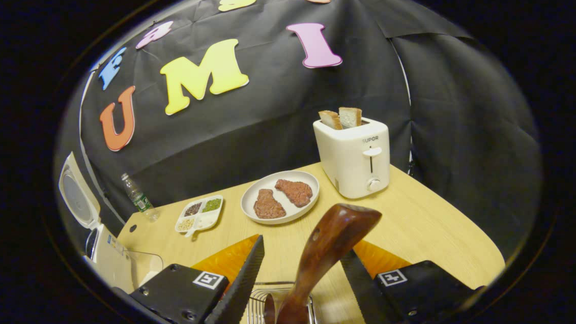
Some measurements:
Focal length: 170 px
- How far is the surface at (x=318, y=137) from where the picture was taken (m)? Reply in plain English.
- 0.398 m, roughly.
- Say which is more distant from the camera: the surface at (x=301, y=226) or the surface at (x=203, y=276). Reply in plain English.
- The surface at (x=301, y=226) is the farther one.
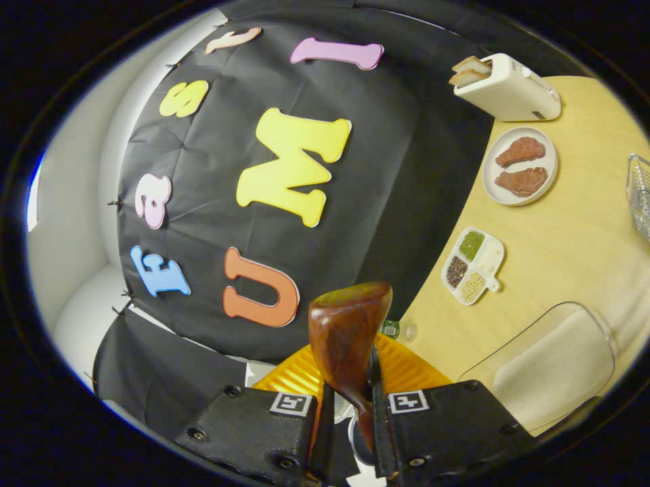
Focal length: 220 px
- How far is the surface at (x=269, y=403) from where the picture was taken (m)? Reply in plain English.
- 0.057 m, roughly.
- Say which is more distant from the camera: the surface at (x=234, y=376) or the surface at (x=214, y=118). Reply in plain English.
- The surface at (x=234, y=376) is the farther one.
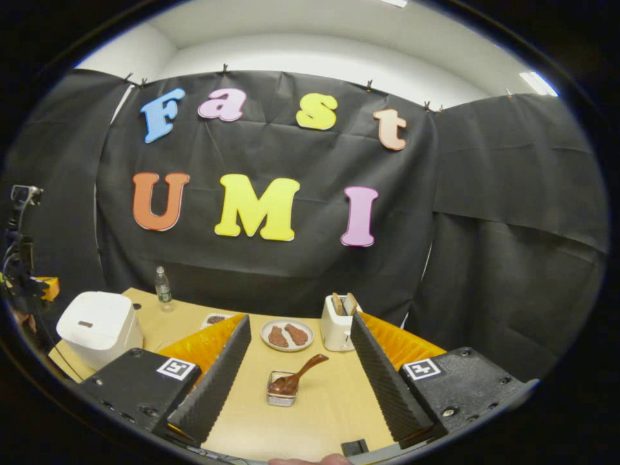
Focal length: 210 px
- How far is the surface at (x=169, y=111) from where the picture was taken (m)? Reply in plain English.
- 0.703 m, roughly.
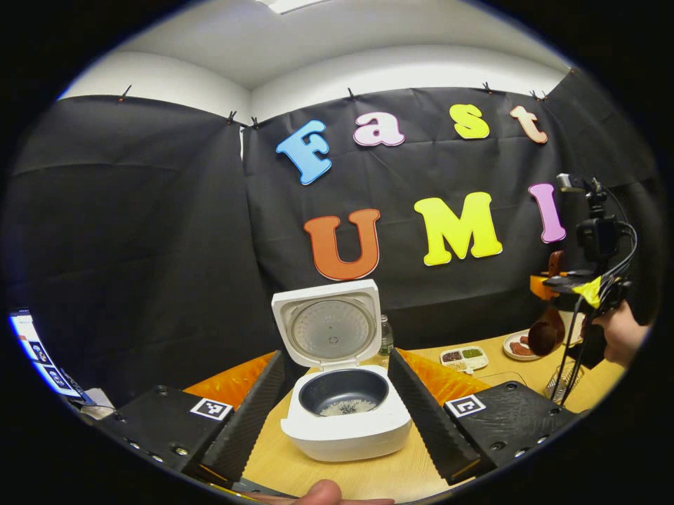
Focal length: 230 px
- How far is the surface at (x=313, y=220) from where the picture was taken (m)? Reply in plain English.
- 0.907 m, roughly.
